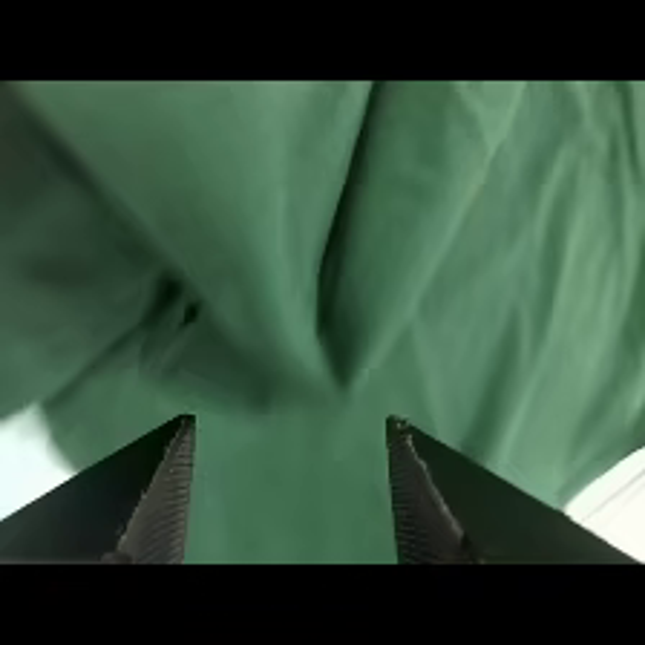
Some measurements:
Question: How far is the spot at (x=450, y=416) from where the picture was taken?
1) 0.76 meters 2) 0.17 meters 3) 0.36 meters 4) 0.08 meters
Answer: 3)

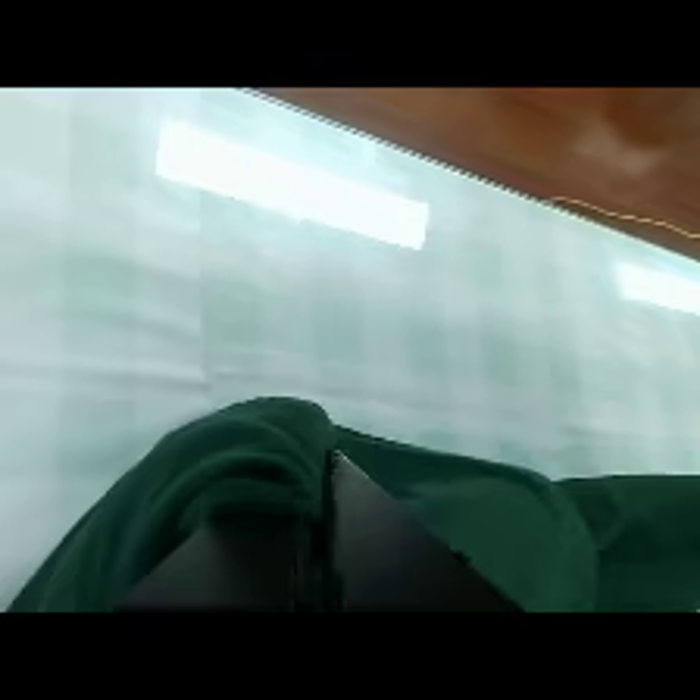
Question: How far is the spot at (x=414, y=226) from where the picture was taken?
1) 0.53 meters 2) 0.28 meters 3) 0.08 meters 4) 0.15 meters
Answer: 1)

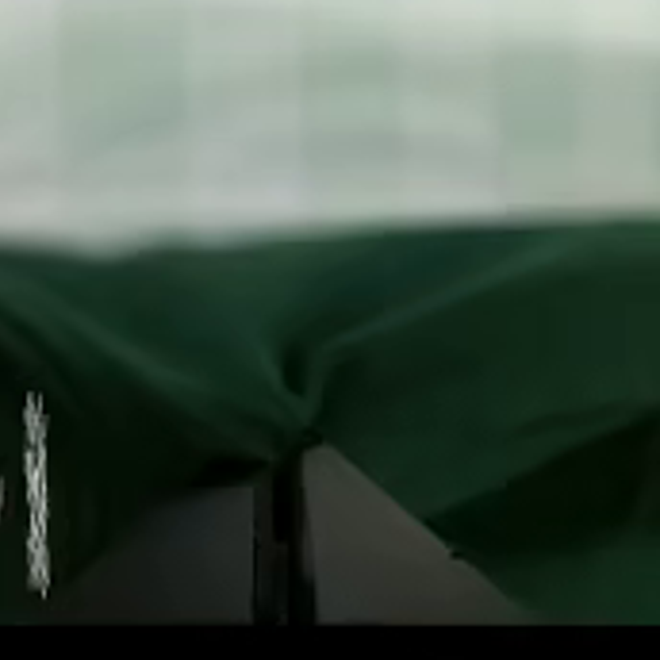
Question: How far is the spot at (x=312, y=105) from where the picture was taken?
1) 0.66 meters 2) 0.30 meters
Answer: 2)

